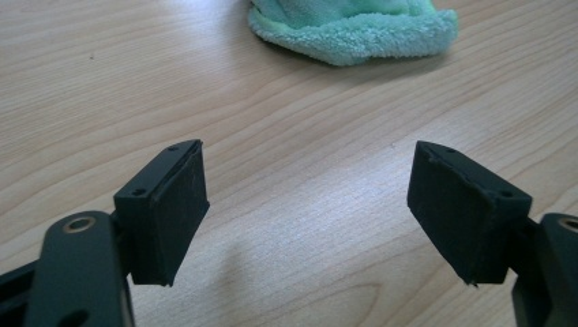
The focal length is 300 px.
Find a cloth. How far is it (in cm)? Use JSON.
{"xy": [355, 27], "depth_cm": 16.7}
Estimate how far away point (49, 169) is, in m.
0.149
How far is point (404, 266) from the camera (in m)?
0.123
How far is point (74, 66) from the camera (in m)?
0.193
